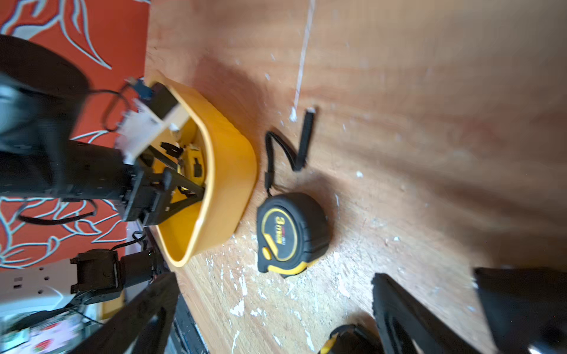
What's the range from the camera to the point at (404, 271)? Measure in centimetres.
13.0 cm
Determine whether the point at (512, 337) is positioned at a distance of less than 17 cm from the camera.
yes
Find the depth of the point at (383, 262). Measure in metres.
0.139 m
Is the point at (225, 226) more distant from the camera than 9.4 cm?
yes
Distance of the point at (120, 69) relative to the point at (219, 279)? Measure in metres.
0.604 m
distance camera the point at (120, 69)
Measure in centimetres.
55.0 cm
